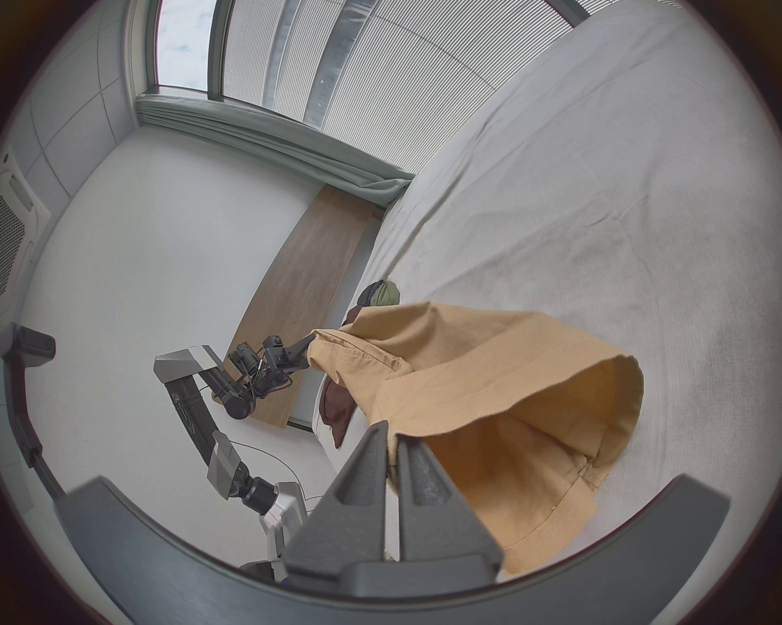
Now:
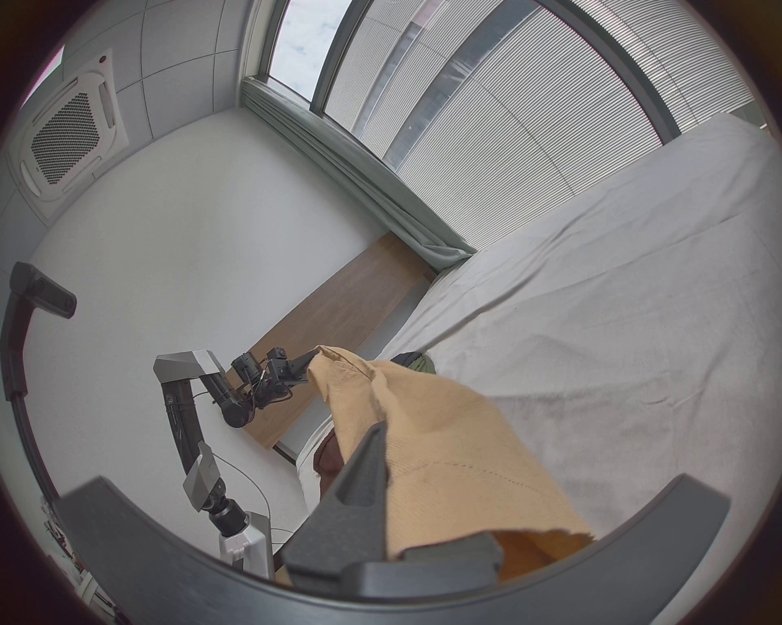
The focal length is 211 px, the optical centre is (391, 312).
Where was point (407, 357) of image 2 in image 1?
[370, 288]
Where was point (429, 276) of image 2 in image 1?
[378, 214]
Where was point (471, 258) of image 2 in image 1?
[411, 183]
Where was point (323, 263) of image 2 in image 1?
[270, 237]
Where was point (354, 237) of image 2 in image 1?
[292, 202]
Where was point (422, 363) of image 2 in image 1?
[383, 287]
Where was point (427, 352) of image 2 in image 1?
[388, 278]
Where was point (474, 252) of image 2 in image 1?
[413, 176]
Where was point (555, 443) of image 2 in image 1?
[509, 296]
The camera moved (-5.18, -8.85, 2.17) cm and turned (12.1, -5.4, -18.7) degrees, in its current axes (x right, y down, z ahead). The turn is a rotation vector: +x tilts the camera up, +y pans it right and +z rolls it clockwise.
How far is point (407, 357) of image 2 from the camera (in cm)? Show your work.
In image 1: (370, 288)
Lens distortion: small
Without the rotation = (370, 288) rotated by (-12.1, 5.4, 18.7) degrees = (391, 330)
Shift in y = 330 − 357 = -27 px
Pixels from centre = 330 − 312 = 18 px
Depth = (focal length × move down − pixels from centre × move ahead) ÷ shift = (211 × (-8.85) − 18 × 2.17) ÷ (-27) = (-1867.35 − 39.06) ÷ (-27) = -1906.41 ÷ (-27) = 70.6 cm
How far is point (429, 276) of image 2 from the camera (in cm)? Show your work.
In image 1: (378, 214)
Lens distortion: small
Without the rotation = (378, 214) rotated by (-12.1, 5.4, 18.7) degrees = (421, 267)
Shift in y = 267 − 276 = -9 px, too small to triangulate
Depth by eye ≈ 151.1 cm
